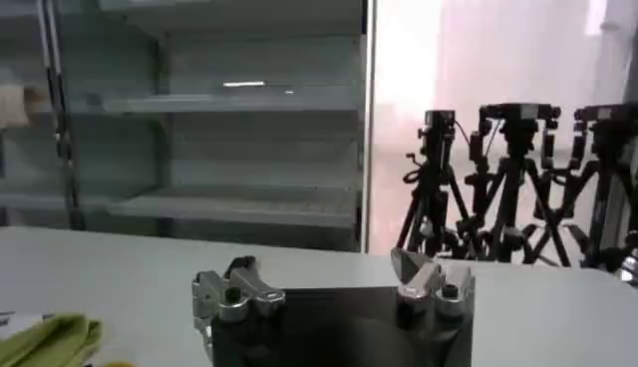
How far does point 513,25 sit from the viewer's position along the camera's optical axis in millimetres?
1355

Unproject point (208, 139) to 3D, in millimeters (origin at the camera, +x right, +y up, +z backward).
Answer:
(-504, 223, -1455)

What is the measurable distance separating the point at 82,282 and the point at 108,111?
88.3 centimetres

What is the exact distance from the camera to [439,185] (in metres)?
1.00

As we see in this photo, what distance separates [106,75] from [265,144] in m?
0.62

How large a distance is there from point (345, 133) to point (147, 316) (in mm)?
1067

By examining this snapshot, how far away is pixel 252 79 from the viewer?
139.9 cm

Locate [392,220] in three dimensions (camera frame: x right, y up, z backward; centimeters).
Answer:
(29.4, -13.1, -140.2)

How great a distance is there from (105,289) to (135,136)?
3.449 feet

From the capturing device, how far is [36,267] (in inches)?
20.57

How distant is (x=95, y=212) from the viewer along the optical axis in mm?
1154

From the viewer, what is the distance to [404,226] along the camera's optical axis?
1.32 metres

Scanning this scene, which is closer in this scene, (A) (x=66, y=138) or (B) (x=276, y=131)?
(A) (x=66, y=138)

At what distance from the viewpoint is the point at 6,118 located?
1191mm

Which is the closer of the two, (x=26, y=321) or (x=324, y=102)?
(x=26, y=321)

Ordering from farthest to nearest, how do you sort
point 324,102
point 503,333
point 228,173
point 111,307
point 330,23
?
point 228,173 > point 330,23 > point 324,102 > point 111,307 > point 503,333

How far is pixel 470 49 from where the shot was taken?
1385 millimetres

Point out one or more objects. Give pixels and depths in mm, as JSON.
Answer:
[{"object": "shirt", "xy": [45, 339], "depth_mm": 318}]
